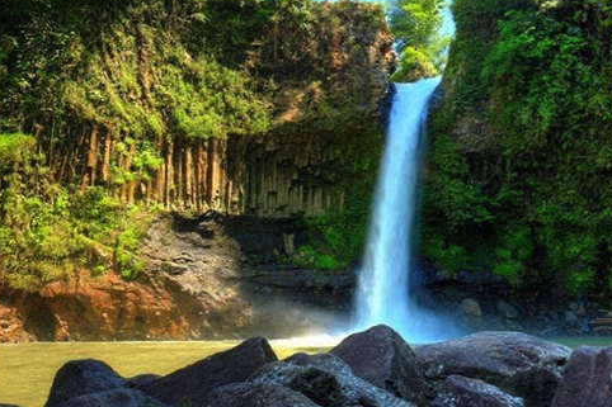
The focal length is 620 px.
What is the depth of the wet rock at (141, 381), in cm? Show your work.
Edge pixels: (126, 386), (156, 374)
Actual span ≈ 33.8 cm
Apparent span = √((156 − 126)² + (386 − 374)²) = 32 px
Distance from the camera = focal length × actual span / apparent span = 620 × 33.8 / 32 = 654.9 cm
